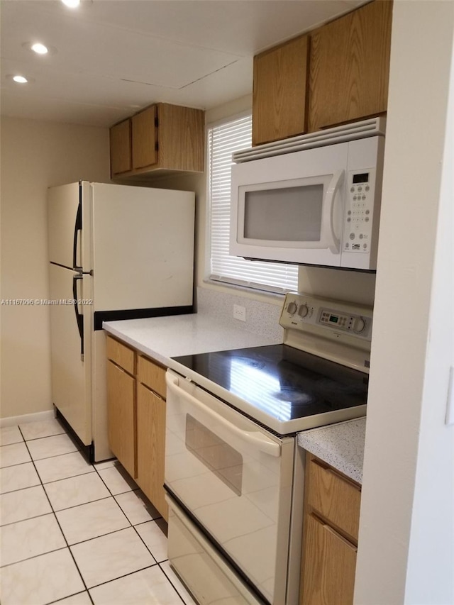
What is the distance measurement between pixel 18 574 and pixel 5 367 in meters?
1.71

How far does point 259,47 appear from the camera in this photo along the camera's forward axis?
1.91 meters

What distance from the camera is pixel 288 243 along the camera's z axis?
1767 millimetres

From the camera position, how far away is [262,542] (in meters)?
1.45

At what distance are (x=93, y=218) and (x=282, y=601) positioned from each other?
212cm

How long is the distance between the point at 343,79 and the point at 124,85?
4.36 feet

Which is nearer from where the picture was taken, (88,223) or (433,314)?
(433,314)

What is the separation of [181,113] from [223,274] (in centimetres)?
100

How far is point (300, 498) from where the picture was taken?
1.40m

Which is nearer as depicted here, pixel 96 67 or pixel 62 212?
pixel 96 67

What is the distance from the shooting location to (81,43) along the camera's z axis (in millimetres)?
1938

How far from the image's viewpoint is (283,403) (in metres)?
1.51

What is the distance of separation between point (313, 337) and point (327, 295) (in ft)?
0.66

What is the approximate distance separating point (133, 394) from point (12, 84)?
1.78 meters

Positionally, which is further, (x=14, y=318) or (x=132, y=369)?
(x=14, y=318)

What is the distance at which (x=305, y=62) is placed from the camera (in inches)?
67.9

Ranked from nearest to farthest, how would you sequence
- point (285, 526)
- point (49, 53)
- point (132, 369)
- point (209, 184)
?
point (285, 526)
point (49, 53)
point (132, 369)
point (209, 184)

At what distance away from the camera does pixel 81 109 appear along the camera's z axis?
2.99 meters

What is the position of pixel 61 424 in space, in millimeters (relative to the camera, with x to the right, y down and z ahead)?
(-1249, 920, 3559)

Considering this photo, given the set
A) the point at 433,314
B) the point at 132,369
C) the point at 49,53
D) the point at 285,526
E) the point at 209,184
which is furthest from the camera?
the point at 209,184

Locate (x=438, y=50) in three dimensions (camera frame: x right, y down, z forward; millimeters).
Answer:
(362, -434, 811)

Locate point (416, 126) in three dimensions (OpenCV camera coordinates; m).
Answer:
(0.34, -0.32, 0.85)

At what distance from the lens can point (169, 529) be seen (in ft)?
6.86
